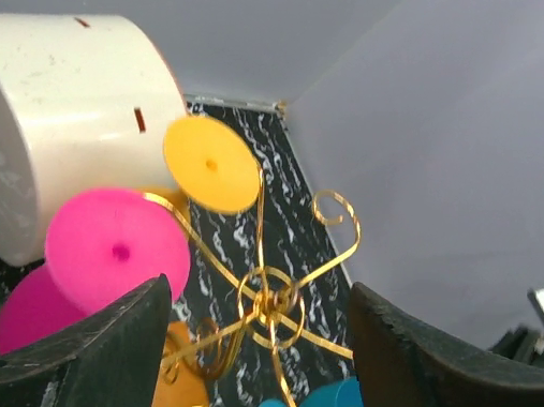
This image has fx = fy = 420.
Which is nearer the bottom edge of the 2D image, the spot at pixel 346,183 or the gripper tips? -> The gripper tips
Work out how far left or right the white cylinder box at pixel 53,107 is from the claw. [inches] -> 6.6 in left
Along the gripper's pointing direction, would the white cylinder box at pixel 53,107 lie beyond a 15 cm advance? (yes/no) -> Yes
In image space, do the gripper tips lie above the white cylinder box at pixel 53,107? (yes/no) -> No
